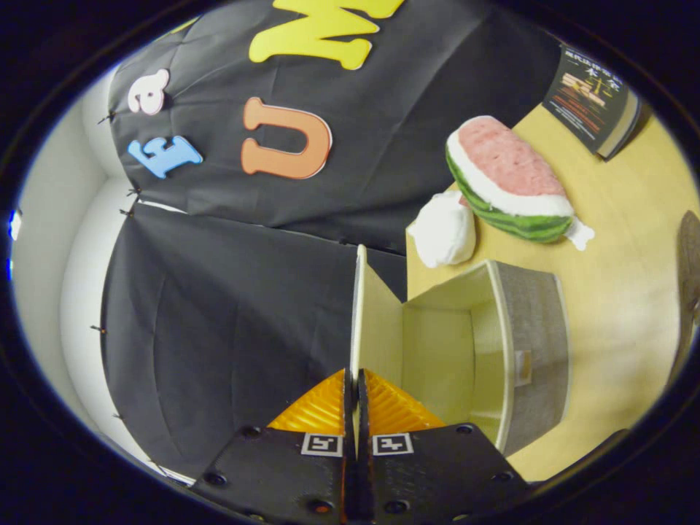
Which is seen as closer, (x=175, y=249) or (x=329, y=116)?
(x=329, y=116)

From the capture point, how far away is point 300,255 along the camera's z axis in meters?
1.02

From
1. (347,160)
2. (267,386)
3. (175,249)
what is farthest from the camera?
(175,249)

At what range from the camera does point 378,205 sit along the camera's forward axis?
0.84 metres

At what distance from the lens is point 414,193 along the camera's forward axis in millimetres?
753

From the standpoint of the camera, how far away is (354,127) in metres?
0.56

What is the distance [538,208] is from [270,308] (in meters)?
0.98

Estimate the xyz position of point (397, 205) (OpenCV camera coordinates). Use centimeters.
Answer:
(16.9, -24.0, 82.4)

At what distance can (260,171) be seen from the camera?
30.40 inches

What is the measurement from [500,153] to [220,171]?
93.7 cm

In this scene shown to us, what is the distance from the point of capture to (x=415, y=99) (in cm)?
42.9

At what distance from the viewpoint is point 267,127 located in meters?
0.59

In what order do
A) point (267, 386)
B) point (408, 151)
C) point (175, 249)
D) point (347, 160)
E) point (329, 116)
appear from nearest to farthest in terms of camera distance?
point (329, 116), point (408, 151), point (347, 160), point (267, 386), point (175, 249)

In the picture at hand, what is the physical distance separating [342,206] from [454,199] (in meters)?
0.51

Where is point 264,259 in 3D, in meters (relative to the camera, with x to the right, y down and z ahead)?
(-0.382, -0.018, 1.001)

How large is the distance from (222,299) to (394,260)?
2.647ft

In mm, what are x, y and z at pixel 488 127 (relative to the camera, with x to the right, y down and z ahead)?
(240, -278, 291)

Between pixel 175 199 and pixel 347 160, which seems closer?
pixel 347 160

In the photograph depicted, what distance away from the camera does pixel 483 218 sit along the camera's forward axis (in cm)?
32.4

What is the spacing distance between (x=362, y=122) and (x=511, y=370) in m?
0.69

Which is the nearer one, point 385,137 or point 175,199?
point 385,137

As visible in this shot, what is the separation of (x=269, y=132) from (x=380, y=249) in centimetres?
76.0

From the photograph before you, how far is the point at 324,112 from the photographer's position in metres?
0.52
